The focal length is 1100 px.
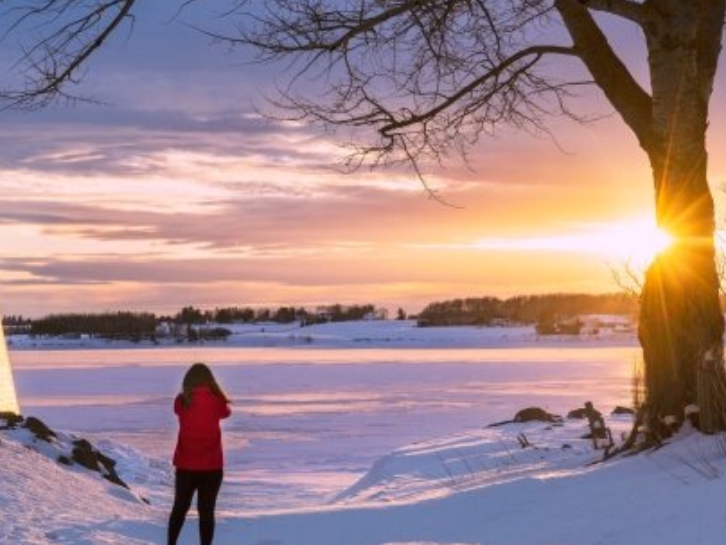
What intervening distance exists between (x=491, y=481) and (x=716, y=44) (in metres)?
5.86

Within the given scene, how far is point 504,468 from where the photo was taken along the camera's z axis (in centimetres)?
1482

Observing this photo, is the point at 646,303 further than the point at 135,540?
Yes

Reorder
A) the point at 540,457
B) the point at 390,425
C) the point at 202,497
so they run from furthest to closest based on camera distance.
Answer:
the point at 390,425 > the point at 540,457 > the point at 202,497

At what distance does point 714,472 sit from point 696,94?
4341 mm

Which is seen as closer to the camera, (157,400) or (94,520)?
(94,520)

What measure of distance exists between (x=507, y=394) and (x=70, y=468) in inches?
942

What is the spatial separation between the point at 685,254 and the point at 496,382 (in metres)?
33.0

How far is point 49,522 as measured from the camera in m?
11.4

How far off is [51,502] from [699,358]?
770 centimetres

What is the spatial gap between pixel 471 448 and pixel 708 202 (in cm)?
699

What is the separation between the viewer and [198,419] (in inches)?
385

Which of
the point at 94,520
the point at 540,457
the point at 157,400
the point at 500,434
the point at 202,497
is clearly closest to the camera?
the point at 202,497

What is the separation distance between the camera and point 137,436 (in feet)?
88.7

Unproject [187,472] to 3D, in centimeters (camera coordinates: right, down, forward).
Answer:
(-158, 179, 990)

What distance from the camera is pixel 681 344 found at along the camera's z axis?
12766 millimetres

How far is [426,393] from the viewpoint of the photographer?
40.1 metres

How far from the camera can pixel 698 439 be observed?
40.4ft

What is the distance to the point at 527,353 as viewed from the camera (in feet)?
258

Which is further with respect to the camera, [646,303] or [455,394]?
[455,394]

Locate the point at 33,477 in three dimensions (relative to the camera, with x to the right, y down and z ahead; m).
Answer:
(-4.21, 2.61, 14.04)

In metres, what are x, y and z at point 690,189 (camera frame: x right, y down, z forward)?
(3.77, -0.95, 12.60)

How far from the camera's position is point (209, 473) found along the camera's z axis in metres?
9.92
